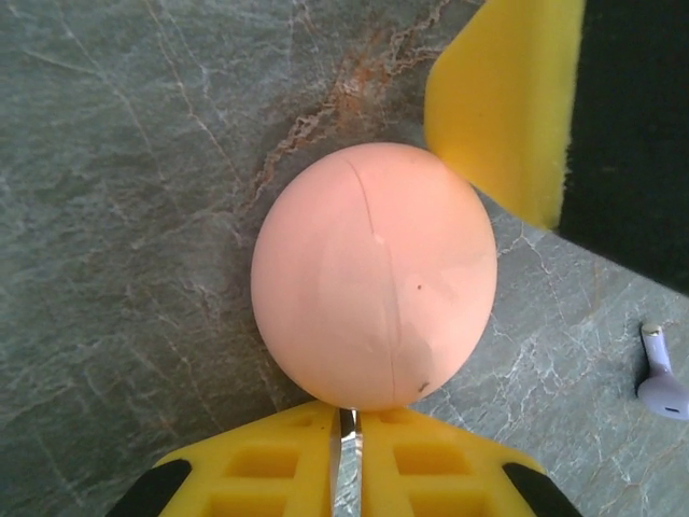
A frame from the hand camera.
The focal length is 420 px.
Pick the farther one: pixel [598, 324] or pixel [92, 130].
pixel [598, 324]

Depth reading at pixel [293, 315]? Report lengths in centimetres.
6.9 cm

how far is pixel [293, 315] from pixel [289, 155] in real life
Report lengths in centimetres.
3.1 cm

